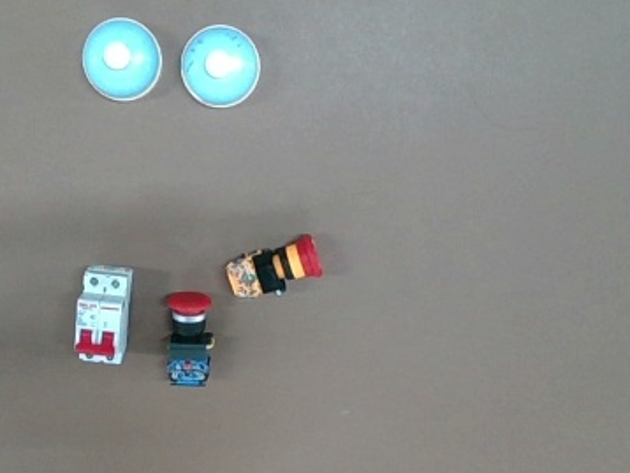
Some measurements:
Q1. Please report the distance between the lens and point (507, 438). No need to be exact.
A1. 644 millimeters.

Q2. depth check: point (69, 472) vs point (220, 69), which is farther
A2. Point (69, 472).

Q3. In this picture, how far from the camera is point (199, 192)? No need to be exact.
A3. 578 millimeters.

Q4. Find the distance between point (483, 257) and the camera. No need to be exact.
A4. 611 millimeters.

Q5. How far does the camera sit from point (157, 303)? No need to be exact.
A5. 590 millimeters.

